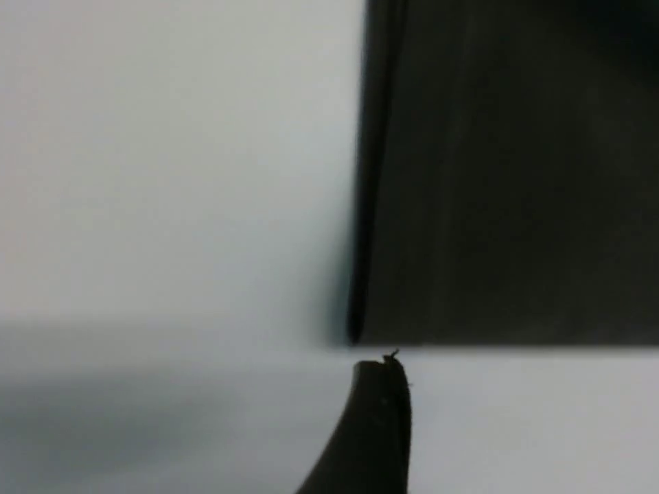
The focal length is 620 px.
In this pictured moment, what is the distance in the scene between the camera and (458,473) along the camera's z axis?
0.756ft

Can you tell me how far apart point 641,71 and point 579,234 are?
0.069 m

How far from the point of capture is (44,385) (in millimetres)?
191

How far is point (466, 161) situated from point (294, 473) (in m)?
0.126

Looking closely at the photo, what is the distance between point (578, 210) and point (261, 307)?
0.409 feet

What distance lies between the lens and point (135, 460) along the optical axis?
0.655 feet

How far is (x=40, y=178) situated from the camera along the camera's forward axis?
0.617 feet

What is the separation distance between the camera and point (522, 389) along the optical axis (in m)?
0.236

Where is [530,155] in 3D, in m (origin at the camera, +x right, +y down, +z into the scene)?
(0.074, -0.034, 0.230)

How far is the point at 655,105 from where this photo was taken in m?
0.245

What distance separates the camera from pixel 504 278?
0.229m

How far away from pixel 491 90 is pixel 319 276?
9.2cm

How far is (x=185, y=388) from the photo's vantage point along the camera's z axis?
202 millimetres

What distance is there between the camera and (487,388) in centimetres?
23.1

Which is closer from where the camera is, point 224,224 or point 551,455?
point 224,224

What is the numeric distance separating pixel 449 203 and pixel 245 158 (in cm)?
7.4

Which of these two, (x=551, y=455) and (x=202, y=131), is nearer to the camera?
(x=202, y=131)

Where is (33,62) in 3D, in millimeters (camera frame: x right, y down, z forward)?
(-89, -55, 187)

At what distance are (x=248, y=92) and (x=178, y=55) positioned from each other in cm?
2.5

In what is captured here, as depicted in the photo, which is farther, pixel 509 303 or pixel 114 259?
pixel 509 303

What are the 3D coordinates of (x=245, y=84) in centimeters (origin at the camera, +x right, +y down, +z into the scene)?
(-2.8, -5.3, 20.5)
